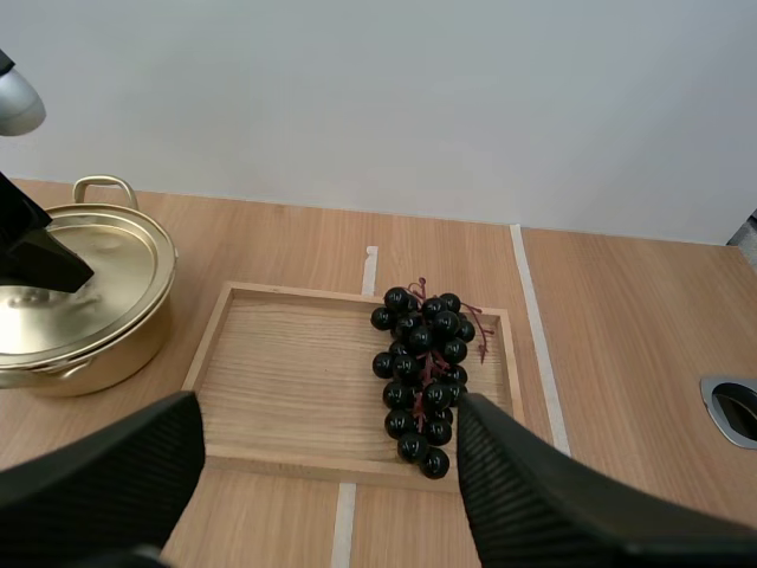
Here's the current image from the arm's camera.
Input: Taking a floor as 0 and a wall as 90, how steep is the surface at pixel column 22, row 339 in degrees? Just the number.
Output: 6
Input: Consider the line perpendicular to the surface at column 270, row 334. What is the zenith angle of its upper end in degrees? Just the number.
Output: 0
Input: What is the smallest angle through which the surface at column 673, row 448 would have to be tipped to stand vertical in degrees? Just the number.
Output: 90
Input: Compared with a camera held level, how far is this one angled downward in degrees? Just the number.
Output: 47
